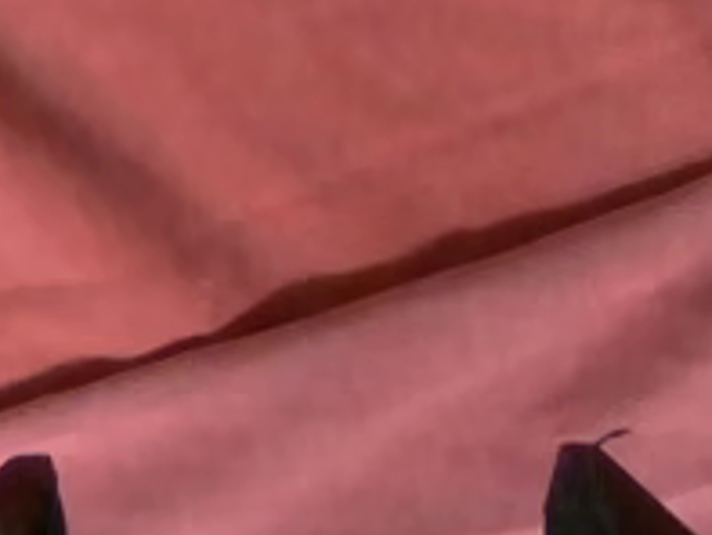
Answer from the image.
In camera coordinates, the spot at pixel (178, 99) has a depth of 17 centimetres.
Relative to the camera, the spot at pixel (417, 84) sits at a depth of 16 centimetres.
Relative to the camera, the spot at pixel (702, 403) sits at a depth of 16 centimetres.
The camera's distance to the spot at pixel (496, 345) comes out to 17 centimetres.
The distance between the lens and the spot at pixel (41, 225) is 18 centimetres.
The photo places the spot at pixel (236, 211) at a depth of 17 centimetres.
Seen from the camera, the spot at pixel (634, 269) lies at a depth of 16 centimetres.
